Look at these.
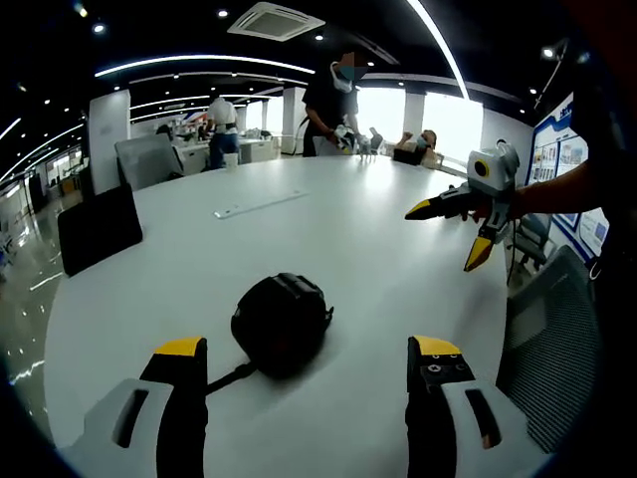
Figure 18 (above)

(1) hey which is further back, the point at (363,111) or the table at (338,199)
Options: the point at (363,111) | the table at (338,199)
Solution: the point at (363,111)
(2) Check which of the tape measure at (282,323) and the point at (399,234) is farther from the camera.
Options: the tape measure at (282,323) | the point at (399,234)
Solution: the point at (399,234)
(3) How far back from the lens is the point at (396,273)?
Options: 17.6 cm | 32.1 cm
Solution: 32.1 cm
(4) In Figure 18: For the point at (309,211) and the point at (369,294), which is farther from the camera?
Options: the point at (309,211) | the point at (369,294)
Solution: the point at (309,211)
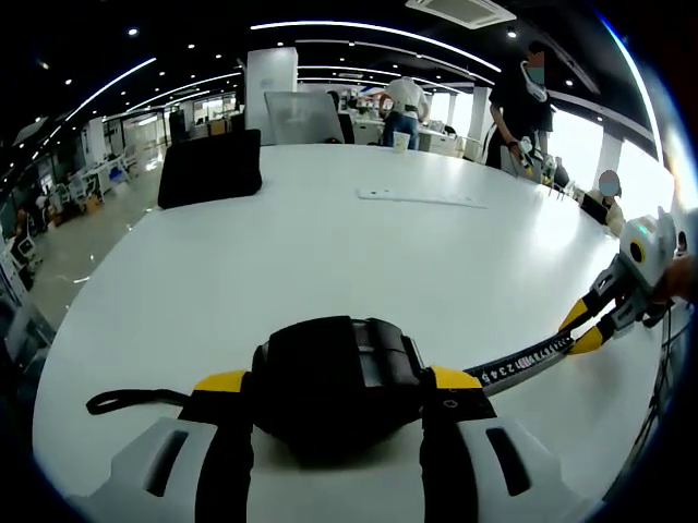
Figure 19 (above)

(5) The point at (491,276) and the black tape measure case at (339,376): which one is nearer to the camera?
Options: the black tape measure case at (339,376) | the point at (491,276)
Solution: the black tape measure case at (339,376)
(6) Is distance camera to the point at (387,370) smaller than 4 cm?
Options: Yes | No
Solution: No
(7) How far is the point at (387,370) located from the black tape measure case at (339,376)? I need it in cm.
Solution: 1.8 cm
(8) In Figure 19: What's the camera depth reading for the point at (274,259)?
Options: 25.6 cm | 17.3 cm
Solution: 25.6 cm
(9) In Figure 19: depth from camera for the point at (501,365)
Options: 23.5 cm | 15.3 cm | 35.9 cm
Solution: 15.3 cm
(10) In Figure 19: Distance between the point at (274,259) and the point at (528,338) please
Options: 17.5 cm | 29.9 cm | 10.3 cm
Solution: 29.9 cm
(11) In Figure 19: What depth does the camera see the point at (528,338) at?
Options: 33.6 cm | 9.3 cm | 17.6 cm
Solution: 17.6 cm
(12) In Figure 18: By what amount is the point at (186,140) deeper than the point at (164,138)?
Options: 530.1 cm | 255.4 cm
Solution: 255.4 cm
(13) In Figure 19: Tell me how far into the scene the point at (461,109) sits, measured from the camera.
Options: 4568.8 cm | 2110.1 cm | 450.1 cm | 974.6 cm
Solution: 450.1 cm
